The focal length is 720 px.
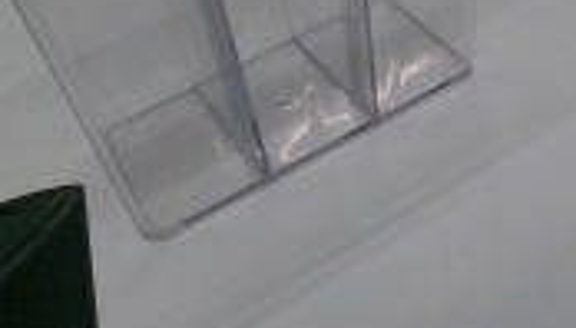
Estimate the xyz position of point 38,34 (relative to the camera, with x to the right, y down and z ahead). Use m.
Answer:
(-0.056, -0.029, 0.168)

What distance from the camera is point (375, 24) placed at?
21.2cm

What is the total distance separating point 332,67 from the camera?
0.705 feet

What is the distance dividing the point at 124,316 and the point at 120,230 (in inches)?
1.28

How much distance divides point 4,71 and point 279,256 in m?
0.151

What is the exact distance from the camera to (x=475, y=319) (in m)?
0.188

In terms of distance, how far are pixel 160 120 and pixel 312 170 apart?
57 mm

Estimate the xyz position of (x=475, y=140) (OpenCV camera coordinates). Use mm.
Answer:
(61, -7, 230)

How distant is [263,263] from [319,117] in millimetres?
49

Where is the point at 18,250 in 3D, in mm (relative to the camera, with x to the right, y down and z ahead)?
(-32, 10, 87)

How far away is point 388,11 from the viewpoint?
211 millimetres

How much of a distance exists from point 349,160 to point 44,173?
0.345 ft

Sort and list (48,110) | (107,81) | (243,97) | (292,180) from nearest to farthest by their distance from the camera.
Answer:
(107,81) < (243,97) < (292,180) < (48,110)

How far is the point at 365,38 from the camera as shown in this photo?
21.3cm

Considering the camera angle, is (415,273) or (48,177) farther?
(48,177)

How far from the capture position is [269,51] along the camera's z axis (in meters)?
0.199

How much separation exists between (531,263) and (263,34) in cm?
9.7

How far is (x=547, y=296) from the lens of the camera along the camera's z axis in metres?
0.189

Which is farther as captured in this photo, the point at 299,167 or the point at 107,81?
the point at 299,167

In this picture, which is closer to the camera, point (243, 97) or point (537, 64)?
point (243, 97)

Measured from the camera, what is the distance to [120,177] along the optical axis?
20.5cm

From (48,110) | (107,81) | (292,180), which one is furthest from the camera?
(48,110)

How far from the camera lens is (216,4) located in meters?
0.181
